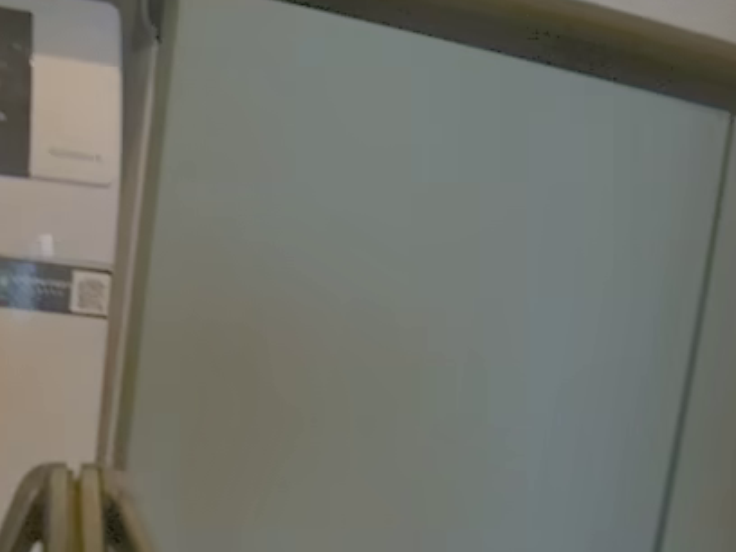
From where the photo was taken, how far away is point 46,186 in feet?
1.349

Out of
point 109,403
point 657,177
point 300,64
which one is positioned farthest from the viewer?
point 657,177

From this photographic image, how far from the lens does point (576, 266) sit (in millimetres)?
638

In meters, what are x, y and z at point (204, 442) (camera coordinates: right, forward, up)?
(-0.083, 0.476, -0.090)

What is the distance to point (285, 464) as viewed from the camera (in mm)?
510

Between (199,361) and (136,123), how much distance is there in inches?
5.07

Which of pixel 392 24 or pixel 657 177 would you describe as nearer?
pixel 392 24

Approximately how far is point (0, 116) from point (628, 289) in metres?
0.437

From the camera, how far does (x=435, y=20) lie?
0.569m

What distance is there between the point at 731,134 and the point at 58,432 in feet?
1.680

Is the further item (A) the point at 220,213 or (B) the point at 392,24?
(B) the point at 392,24

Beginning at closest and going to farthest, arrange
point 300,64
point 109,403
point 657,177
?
1. point 109,403
2. point 300,64
3. point 657,177

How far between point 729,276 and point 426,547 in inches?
11.92

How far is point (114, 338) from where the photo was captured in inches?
17.36

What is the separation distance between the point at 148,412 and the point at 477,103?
0.270m

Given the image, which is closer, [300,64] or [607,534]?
[300,64]

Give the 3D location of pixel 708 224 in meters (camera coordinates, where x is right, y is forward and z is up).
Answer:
(0.222, 0.712, 0.032)

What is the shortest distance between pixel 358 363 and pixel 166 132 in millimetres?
176

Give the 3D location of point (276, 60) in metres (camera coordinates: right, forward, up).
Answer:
(-0.047, 0.491, 0.114)

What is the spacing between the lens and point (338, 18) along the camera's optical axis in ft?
1.693

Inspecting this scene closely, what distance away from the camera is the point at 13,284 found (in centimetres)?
40.1

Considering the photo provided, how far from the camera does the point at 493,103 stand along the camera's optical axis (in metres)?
0.586

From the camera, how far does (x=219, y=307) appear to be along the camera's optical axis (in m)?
0.477
